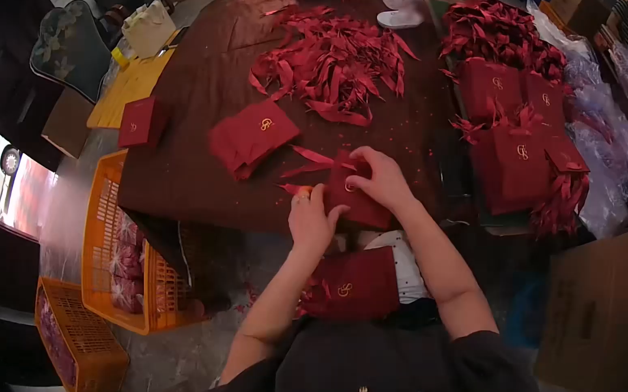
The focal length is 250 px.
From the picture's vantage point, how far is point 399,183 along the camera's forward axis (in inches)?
16.26

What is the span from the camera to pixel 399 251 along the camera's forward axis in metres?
0.53

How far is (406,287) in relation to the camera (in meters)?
0.50

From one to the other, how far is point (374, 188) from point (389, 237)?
0.15 metres

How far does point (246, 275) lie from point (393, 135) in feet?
2.66

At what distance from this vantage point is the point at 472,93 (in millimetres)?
454

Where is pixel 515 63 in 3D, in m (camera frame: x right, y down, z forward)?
(0.626, -0.406, 0.503)

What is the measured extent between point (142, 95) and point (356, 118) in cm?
78.1

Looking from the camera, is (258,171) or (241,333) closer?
(241,333)

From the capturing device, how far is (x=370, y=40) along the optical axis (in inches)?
22.51

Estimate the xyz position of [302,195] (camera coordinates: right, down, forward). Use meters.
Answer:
(-0.021, -0.001, 0.457)

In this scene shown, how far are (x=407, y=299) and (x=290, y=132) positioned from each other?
455mm

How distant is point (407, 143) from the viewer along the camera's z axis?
51.3 centimetres

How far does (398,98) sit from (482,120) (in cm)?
21.2

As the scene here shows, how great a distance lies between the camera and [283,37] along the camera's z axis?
0.67m

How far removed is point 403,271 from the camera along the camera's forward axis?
51.2cm

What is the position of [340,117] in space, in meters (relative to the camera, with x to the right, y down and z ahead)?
(0.059, -0.177, 0.539)

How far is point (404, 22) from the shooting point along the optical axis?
602mm

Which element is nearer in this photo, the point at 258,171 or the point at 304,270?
the point at 304,270

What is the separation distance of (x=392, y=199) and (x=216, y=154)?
40.7 centimetres
